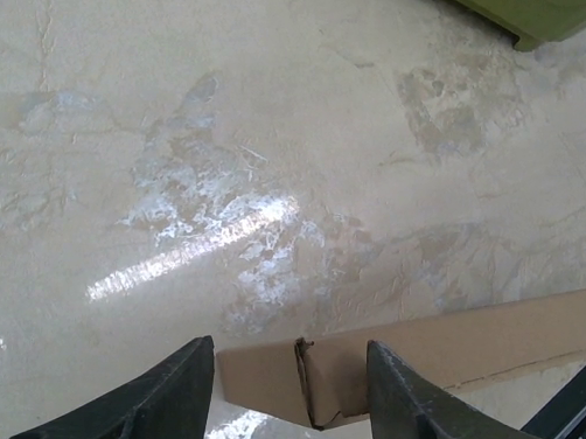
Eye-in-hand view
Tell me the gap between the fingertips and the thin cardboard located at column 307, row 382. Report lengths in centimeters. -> 1.5 cm
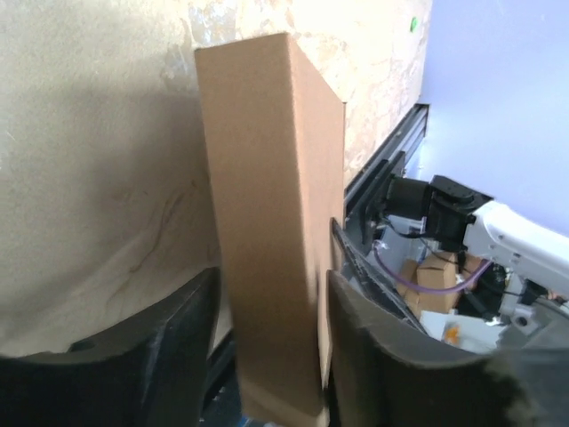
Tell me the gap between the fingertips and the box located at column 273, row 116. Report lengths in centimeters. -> 7.1 cm
